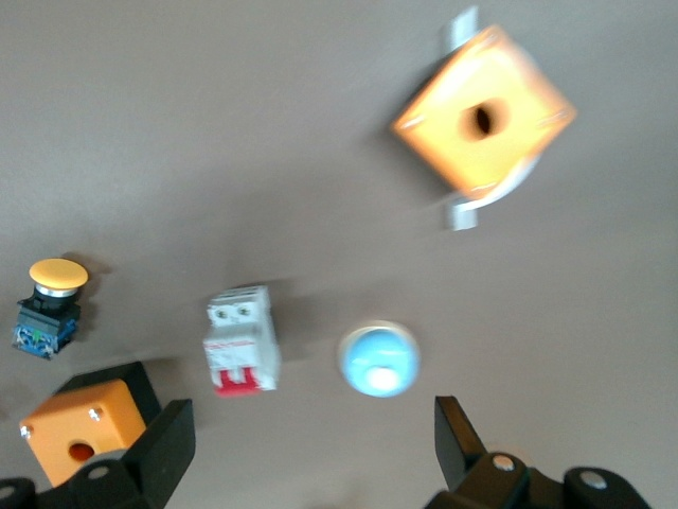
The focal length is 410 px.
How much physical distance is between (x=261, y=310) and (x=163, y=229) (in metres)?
0.106

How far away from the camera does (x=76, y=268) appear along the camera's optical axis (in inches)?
13.34

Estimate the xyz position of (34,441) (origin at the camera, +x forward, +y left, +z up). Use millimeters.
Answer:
(312, 236, -142)

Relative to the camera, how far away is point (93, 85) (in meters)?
0.307

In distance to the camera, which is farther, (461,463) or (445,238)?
(445,238)

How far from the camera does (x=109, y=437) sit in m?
0.317

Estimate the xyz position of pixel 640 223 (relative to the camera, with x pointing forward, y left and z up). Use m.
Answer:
(0.338, -0.249, 0.027)

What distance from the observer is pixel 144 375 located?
0.374 metres

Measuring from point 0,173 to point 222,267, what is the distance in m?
0.190

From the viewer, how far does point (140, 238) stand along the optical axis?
1.120 feet

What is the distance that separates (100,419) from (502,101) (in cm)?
36.5

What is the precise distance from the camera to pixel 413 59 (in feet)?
0.989

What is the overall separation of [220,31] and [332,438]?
36.5 centimetres

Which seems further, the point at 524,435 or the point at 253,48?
the point at 524,435

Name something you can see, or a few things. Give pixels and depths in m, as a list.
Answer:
- small blue round cap (378, 358): 0.334 m

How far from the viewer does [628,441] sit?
40.1cm

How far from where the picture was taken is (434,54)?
30.0 centimetres

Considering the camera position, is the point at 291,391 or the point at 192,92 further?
the point at 291,391
